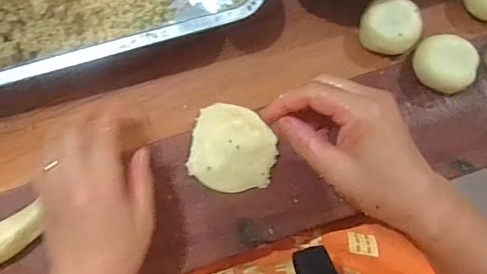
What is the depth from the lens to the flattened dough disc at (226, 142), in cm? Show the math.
Edge pixels: (188, 153), (278, 152)
Real span across the line of sight ≈ 8.4 cm
Span in the image = √((278 − 188)² + (153 − 152)²) = 90 px
Focal length ≈ 450 px
Distance from the camera = focal length × real span ÷ span in the image = 450 × 8.4 ÷ 90 = 42.0 cm
